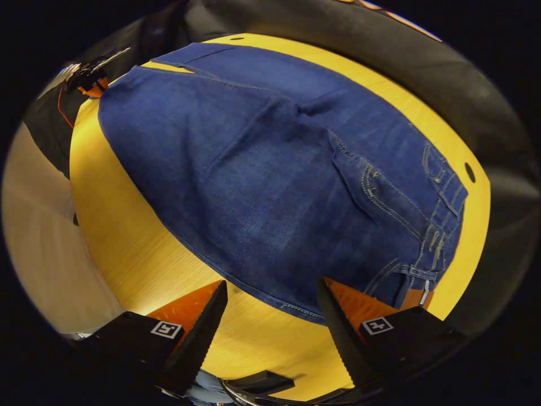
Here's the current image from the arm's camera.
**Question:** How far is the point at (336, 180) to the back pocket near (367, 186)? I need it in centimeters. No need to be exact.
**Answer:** about 3 centimetres

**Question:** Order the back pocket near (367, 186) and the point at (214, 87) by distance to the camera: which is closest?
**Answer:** the back pocket near (367, 186)

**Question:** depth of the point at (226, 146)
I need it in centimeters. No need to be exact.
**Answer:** about 18 centimetres

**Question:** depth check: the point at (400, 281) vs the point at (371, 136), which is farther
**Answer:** the point at (371, 136)

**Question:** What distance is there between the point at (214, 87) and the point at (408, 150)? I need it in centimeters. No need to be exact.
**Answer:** about 29 centimetres

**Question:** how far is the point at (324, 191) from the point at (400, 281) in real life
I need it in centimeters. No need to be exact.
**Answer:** about 14 centimetres

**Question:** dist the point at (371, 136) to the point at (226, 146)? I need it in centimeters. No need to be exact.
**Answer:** about 17 centimetres

